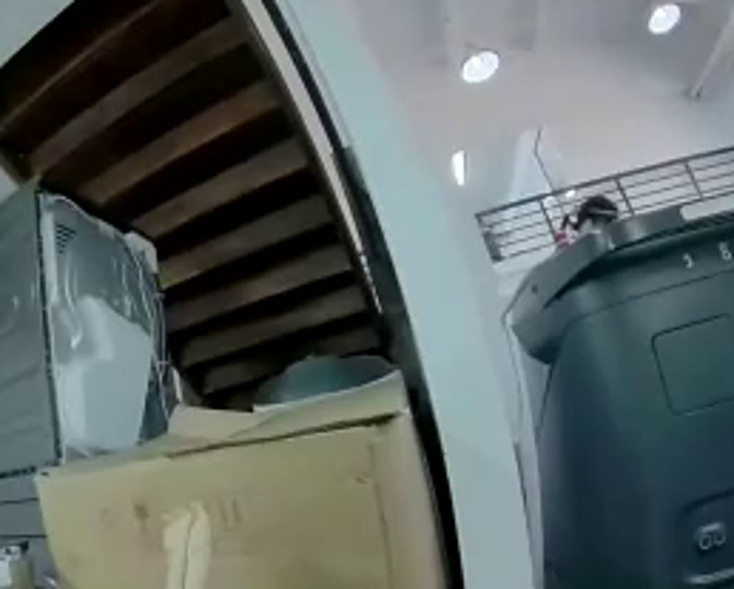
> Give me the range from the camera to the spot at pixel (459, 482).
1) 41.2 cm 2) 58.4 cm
2
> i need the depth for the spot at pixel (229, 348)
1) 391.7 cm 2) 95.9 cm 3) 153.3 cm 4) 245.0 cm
4
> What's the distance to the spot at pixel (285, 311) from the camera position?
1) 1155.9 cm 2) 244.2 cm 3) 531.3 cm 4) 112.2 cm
2
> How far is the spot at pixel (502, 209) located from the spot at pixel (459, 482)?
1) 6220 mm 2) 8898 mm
1
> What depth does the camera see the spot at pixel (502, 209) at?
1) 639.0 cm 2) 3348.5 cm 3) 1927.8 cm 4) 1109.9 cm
1
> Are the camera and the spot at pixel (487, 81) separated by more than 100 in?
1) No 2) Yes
2
